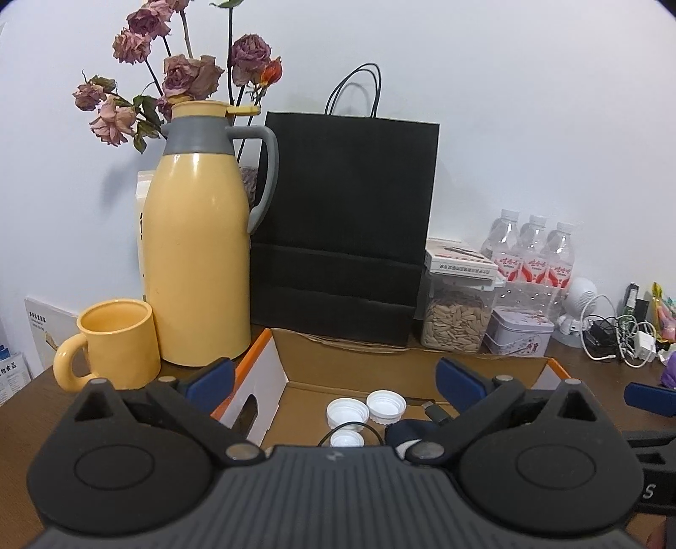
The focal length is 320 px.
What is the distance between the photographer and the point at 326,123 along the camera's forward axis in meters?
0.409

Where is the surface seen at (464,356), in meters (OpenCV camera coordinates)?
(0.137, 0.080, 0.311)

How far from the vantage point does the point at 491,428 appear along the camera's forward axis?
0.225 ft

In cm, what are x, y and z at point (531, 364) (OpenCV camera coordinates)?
(22.6, 9.6, 30.6)

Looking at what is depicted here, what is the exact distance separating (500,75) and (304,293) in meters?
0.532

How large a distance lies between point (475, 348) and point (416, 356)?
0.628 ft

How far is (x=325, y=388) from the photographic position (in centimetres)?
33.8

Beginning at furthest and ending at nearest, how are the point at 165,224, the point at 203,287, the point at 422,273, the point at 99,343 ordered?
the point at 422,273 > the point at 203,287 > the point at 165,224 > the point at 99,343

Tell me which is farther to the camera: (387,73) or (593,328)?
(593,328)

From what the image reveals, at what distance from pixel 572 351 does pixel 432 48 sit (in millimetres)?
621

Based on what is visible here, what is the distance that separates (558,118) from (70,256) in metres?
1.197

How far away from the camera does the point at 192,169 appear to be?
0.994ft

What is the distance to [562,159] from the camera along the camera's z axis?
0.462 m

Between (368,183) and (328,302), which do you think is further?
(328,302)

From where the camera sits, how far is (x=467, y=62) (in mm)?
434

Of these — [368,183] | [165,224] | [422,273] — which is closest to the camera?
[165,224]

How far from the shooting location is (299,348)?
326 mm

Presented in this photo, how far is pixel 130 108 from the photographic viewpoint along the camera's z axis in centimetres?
32.6

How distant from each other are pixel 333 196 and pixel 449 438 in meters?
0.402

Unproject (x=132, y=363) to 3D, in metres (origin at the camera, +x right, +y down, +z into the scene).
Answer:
(-0.219, 0.087, 0.280)

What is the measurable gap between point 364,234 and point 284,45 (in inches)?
15.51

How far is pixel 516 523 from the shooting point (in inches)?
1.33

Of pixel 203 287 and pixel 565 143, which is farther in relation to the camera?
pixel 565 143
